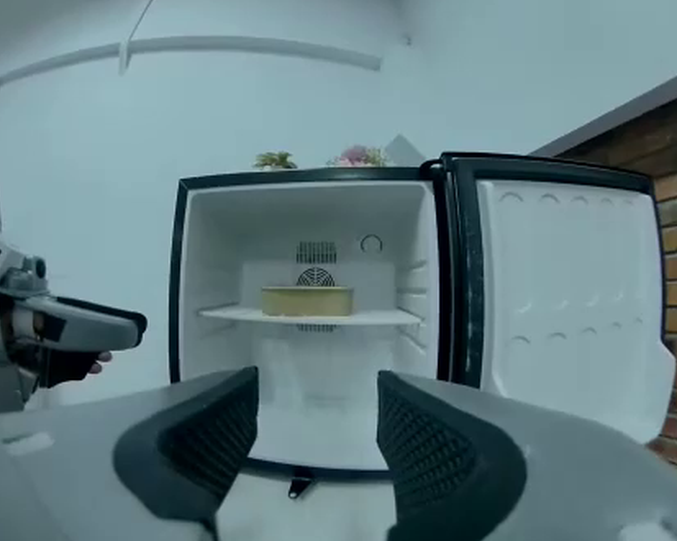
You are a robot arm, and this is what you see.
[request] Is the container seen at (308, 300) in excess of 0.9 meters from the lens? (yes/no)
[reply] no
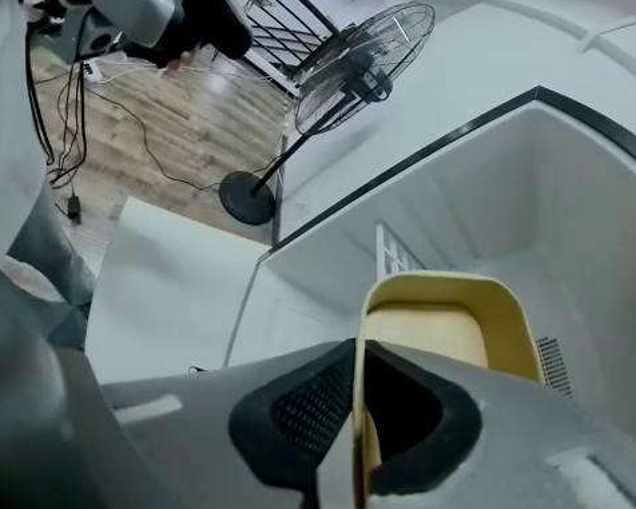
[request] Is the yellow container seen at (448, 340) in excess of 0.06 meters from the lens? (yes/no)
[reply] yes
